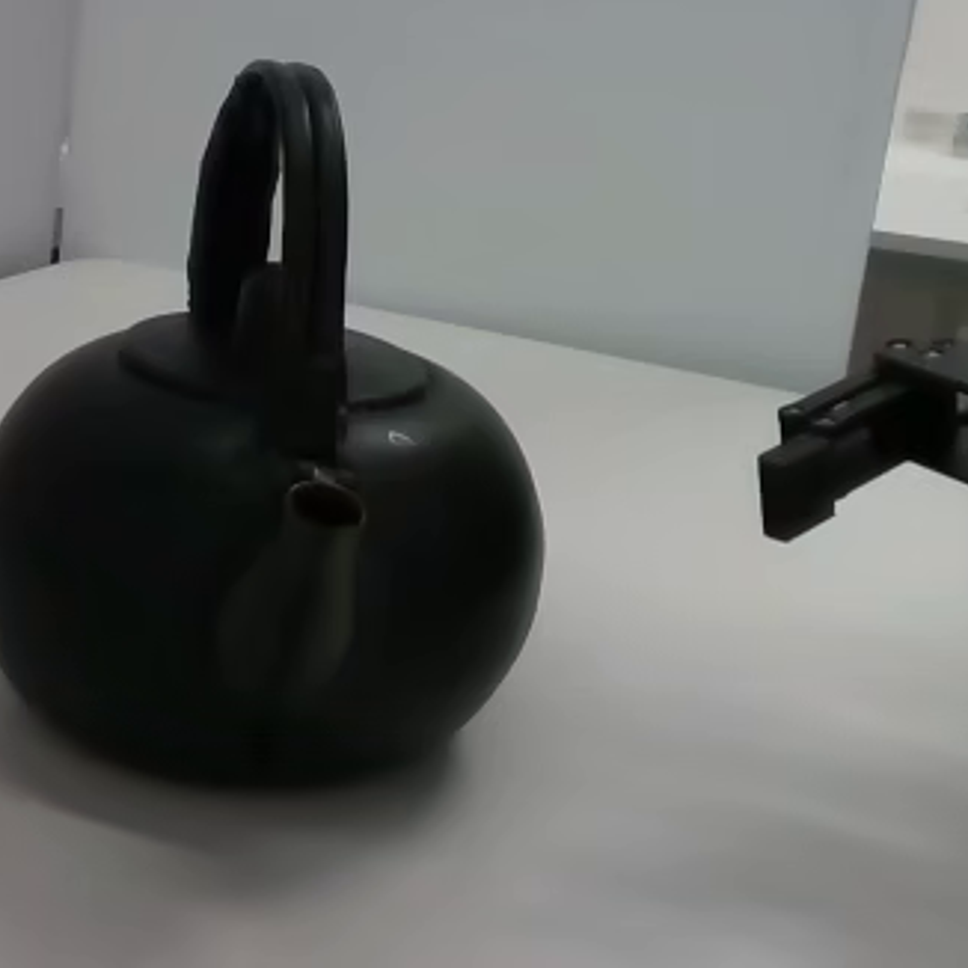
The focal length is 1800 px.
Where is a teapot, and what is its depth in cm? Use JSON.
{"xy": [259, 535], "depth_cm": 35.9}
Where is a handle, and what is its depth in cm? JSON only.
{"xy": [304, 135], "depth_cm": 37.6}
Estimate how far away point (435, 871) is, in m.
0.37
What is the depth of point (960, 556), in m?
0.61
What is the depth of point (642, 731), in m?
0.45
